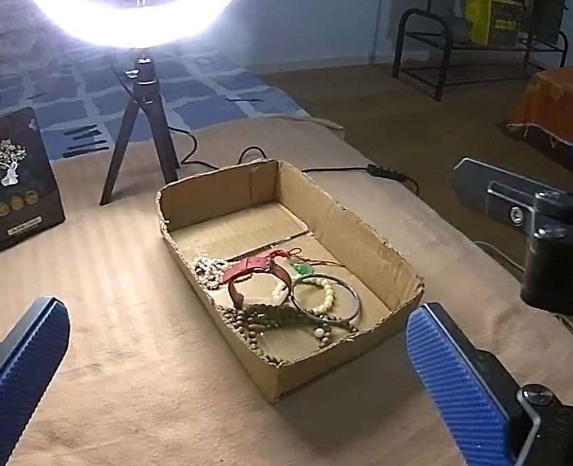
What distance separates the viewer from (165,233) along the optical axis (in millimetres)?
401

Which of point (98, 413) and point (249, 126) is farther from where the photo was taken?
point (249, 126)

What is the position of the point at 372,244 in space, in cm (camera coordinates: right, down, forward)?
(9.0, 1.3, 43.2)

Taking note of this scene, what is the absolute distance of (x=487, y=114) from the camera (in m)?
1.777

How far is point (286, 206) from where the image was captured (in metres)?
0.542

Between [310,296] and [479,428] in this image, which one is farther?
[310,296]

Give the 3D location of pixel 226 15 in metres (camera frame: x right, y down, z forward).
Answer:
(-0.250, -0.968, 1.686)

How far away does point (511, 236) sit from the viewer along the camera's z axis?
1.092 metres

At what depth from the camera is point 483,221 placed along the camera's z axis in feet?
3.754

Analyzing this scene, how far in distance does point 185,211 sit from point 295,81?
5.212 ft

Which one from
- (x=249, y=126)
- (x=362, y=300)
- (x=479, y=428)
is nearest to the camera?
(x=479, y=428)

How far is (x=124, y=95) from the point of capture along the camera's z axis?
2.815ft

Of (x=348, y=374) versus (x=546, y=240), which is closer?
(x=546, y=240)

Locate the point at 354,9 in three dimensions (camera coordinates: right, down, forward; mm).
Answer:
(389, -1158, 1981)

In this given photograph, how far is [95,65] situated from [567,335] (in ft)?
3.985

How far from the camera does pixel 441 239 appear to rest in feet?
1.740

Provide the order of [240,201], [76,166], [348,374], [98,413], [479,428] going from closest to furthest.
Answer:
[479,428], [98,413], [348,374], [240,201], [76,166]

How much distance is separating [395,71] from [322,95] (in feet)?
1.760

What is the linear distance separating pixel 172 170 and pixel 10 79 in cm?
83.1

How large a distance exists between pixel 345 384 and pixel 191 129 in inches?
21.54

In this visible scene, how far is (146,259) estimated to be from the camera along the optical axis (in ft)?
1.510

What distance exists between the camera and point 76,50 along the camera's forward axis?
3.342 feet

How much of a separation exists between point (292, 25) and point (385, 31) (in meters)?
0.611
